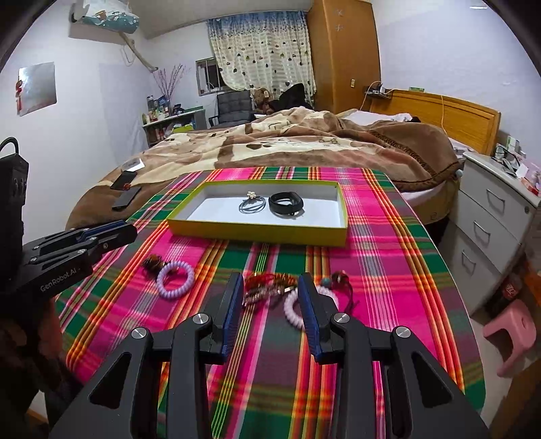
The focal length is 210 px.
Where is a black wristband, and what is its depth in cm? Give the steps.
Pixel: (282, 209)
Endpoints: (268, 203), (303, 203)
Apparent span = 303 - 268 = 35 px
True span ≈ 5.8 cm
Depth = focal length * true span / apparent span = 210 * 5.8 / 35 = 34.8 cm
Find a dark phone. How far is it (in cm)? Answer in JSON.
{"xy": [122, 202], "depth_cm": 61.6}
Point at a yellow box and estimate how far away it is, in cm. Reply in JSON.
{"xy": [220, 209], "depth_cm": 38.6}
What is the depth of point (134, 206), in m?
0.603
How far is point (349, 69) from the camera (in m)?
1.505
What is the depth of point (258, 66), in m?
2.095
